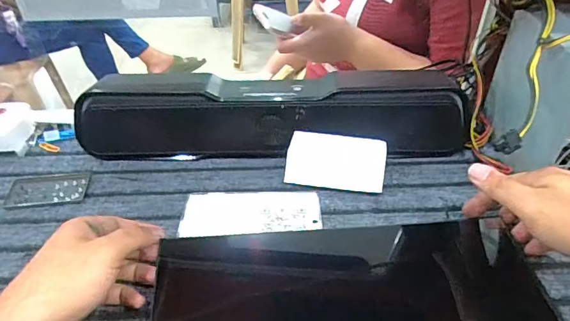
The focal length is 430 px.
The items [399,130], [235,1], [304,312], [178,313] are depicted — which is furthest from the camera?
[235,1]

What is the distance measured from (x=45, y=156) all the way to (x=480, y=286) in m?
0.499

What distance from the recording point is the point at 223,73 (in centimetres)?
226.4

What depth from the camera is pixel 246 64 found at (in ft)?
7.758

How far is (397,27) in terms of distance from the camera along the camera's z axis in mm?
682

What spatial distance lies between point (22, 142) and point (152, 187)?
18.5 centimetres

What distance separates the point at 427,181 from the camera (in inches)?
18.37

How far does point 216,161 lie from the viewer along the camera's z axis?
0.504m

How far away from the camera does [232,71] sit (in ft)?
7.556

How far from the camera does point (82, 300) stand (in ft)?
0.904

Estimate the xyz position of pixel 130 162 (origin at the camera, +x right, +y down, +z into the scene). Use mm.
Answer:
(-179, 2, 503)

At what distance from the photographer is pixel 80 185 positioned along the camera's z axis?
1.554ft

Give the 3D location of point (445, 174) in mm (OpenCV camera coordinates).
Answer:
(174, 16, 471)

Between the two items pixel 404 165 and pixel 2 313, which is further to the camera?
pixel 404 165

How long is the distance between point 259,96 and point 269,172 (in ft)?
0.277

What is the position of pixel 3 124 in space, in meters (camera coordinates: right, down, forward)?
(-0.343, -0.044, 0.529)

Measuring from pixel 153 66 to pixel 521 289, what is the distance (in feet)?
5.279

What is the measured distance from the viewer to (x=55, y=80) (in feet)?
5.676

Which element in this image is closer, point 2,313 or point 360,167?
point 2,313

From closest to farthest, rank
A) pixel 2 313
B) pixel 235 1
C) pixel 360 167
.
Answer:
pixel 2 313 → pixel 360 167 → pixel 235 1

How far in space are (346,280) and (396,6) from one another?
448mm

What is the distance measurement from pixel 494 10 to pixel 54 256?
49.2 cm
